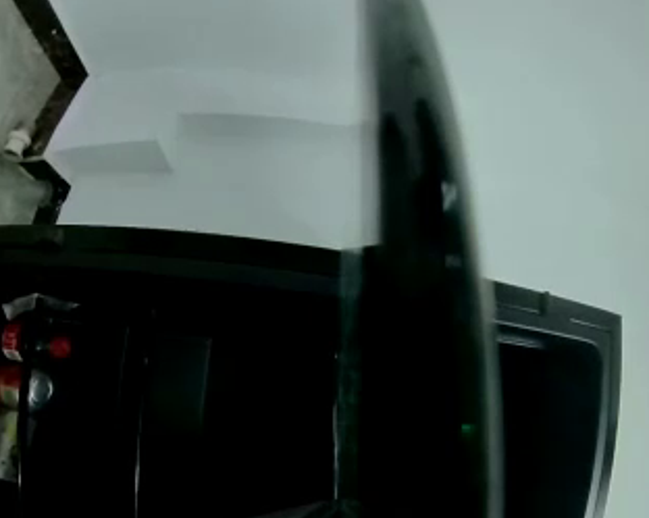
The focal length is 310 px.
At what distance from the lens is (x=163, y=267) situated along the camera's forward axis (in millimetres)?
217

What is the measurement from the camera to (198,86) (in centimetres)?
75.8

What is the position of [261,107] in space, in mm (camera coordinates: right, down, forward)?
(-146, -359, 742)

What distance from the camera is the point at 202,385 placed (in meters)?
0.435

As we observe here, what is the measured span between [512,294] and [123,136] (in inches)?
32.09

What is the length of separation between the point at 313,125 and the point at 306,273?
60.4 cm

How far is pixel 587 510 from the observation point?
16.1 cm

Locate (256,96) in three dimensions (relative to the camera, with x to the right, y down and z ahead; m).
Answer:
(-0.158, -0.390, 0.749)

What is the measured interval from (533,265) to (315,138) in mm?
580

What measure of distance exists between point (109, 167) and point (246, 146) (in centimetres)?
34.0

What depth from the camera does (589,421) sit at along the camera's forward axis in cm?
19.8

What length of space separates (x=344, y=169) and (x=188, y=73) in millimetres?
482

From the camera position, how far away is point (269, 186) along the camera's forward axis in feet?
2.278

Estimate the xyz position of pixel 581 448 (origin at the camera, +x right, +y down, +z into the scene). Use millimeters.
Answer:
(230, 152, 192)

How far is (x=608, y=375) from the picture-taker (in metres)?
0.209

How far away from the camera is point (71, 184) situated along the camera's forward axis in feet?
2.354

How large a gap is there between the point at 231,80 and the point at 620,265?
113.1 cm

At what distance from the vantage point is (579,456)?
190 millimetres
